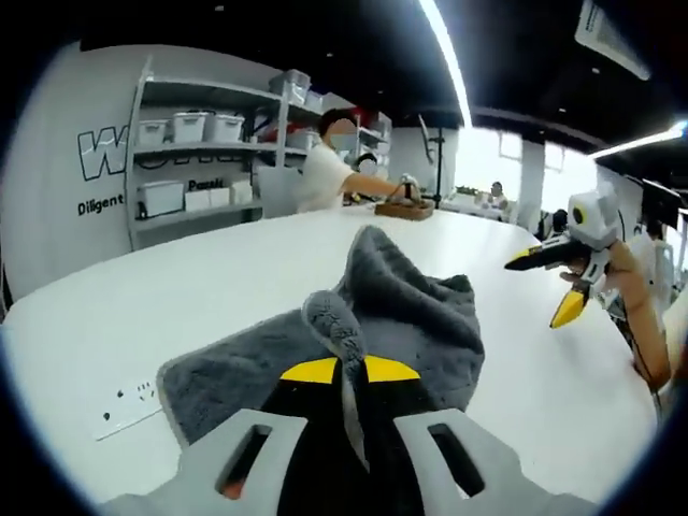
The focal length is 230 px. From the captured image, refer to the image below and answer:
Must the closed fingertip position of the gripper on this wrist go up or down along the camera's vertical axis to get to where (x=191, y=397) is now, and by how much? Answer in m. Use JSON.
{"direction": "down", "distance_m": 0.067}

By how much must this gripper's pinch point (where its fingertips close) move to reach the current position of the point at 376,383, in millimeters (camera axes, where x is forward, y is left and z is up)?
(-40, -14, -2)

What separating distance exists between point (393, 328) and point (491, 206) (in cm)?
360.9

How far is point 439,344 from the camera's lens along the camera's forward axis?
0.20m

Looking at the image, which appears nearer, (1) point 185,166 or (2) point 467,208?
(1) point 185,166

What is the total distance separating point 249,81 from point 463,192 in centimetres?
357.7

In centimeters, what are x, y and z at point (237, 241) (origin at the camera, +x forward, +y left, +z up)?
(61.0, 32.6, 4.8)

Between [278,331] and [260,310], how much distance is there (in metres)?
0.07

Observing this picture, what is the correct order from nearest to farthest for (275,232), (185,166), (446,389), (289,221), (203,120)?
(446,389)
(275,232)
(289,221)
(203,120)
(185,166)

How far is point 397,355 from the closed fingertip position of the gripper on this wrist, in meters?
0.09

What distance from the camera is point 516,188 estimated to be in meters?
4.22

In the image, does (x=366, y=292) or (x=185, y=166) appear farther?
(x=185, y=166)

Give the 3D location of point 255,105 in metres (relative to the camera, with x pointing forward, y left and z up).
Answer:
(2.023, 1.066, 1.735)

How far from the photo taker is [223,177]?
7.335ft

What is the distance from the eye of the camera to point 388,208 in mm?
1159

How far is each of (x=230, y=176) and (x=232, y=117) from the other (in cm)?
90.3

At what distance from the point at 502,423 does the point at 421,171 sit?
586.4 centimetres

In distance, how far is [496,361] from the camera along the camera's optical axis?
20.2 centimetres

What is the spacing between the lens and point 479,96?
3159 millimetres

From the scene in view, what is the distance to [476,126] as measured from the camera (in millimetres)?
4311

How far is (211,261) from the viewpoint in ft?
1.48

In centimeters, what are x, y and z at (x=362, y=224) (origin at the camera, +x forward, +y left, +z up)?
(90.8, -5.7, 13.5)

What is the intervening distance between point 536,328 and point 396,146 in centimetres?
597.8

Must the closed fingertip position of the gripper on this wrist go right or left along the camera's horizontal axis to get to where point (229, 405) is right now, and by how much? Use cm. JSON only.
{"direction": "left", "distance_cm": 9.3}

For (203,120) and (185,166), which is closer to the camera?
(203,120)

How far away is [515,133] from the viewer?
3.81 m

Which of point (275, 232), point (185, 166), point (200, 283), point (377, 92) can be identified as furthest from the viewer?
point (377, 92)
